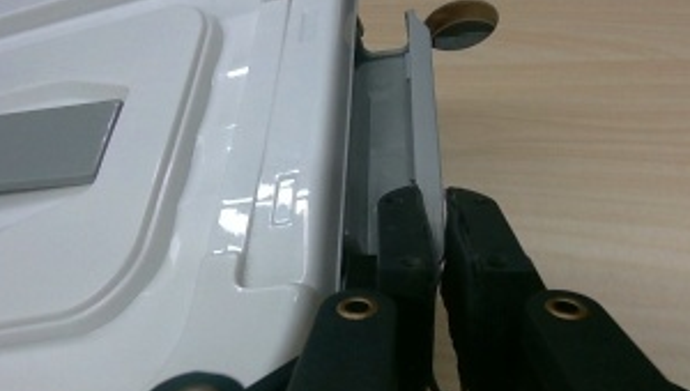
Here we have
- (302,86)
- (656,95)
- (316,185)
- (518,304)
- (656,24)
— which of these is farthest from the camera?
(656,24)

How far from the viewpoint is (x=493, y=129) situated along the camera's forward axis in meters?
0.26

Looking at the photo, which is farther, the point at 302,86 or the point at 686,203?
the point at 686,203

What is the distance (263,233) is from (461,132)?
0.628 ft

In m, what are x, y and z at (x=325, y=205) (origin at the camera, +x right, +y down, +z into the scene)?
(-0.003, 0.002, 0.096)

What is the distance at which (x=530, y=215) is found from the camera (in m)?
0.23

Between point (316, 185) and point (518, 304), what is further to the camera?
point (316, 185)

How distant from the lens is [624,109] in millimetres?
237

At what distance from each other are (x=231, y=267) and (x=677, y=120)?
0.743 ft

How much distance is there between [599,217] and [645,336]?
0.06 m

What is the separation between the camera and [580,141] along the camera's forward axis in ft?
0.77

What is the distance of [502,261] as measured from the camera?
76 mm

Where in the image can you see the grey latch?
[410,127]

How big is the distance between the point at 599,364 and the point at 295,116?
0.08m

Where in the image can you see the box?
(111, 185)

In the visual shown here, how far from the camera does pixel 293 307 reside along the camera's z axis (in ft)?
0.27

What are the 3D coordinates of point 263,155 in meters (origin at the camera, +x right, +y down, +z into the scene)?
(-0.017, -0.009, 0.111)

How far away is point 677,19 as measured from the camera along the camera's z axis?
257 mm

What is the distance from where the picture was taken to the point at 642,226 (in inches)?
7.98
